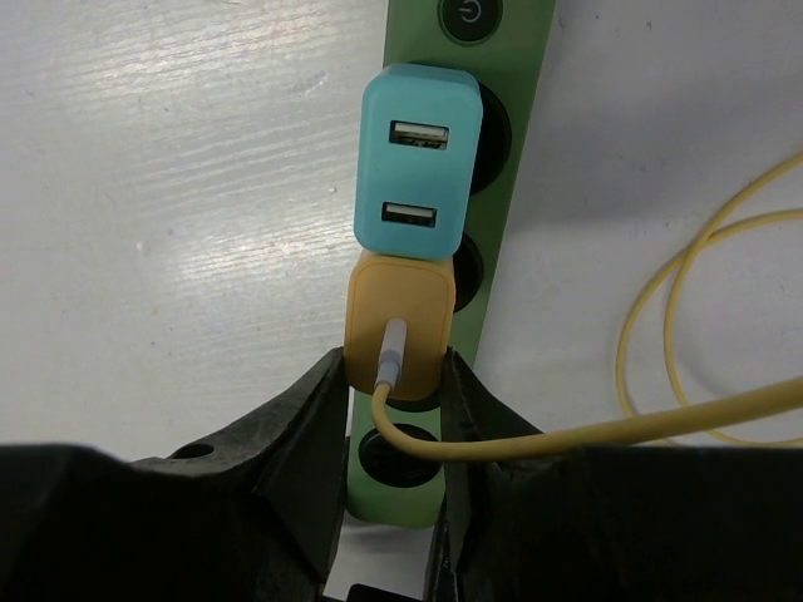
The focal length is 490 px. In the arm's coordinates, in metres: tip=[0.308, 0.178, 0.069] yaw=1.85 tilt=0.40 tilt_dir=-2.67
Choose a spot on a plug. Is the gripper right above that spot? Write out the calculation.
Plug: pixel (399, 329)
Where the gripper would land: (393, 359)
Gap right in the image ≈ 0.004 m
Gap up in the image ≈ 0.019 m
Image right, in the arm's axes = (cos(yaw), sin(yaw)) = (cos(1.85), sin(1.85)) = (-0.276, 0.961)
Image up, in the arm's axes = (-sin(yaw), cos(yaw)) = (-0.961, -0.276)
Move = gap right × image right + gap up × image up = 0.004 × (-0.276, 0.961) + 0.019 × (-0.961, -0.276) = (-0.019, -0.001) m
Target = tip + move = (0.308, 0.178) + (-0.019, -0.001) = (0.289, 0.177) m
Distance to move = √((-0.019)² + (-0.001)²) = 0.019 m
Lined up (within 0.02 m)? 0.019 < 0.02, so yes
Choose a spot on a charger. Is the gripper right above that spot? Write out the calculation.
Charger: pixel (418, 161)
Where the gripper would land: (393, 359)
Gap right in the image ≈ 0.008 m
Gap up in the image ≈ 0.061 m
Image right, in the arm's axes = (cos(yaw), sin(yaw)) = (cos(1.85), sin(1.85)) = (-0.276, 0.961)
Image up, in the arm's axes = (-sin(yaw), cos(yaw)) = (-0.961, -0.276)
Move = gap right × image right + gap up × image up = 0.008 × (-0.276, 0.961) + 0.061 × (-0.961, -0.276) = (-0.061, -0.009) m
Target = tip + move = (0.308, 0.178) + (-0.061, -0.009) = (0.247, 0.169) m
Distance to move = √((-0.061)² + (-0.009)²) = 0.062 m
Lined up (within 0.02 m)? 0.062 ≥ 0.02, so no
